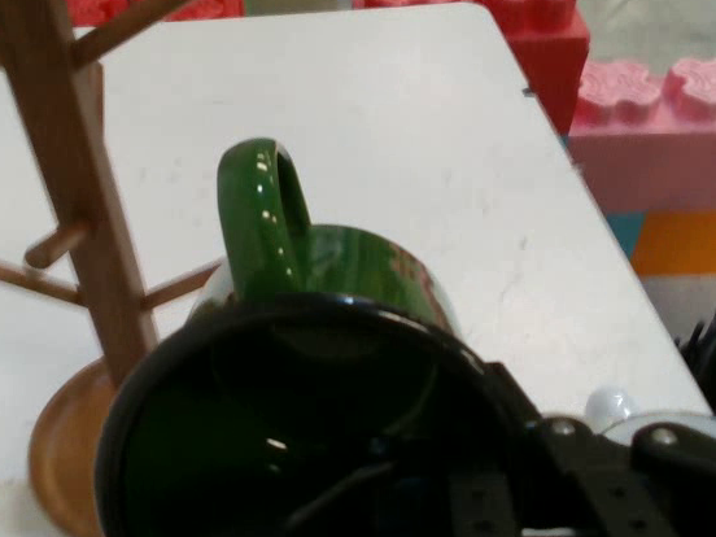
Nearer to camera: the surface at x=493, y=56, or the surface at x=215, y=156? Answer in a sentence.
Of the surface at x=493, y=56 and the surface at x=215, y=156, the camera is closer to the surface at x=215, y=156.
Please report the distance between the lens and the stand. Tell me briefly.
The scene depth at the stand is 313 mm.
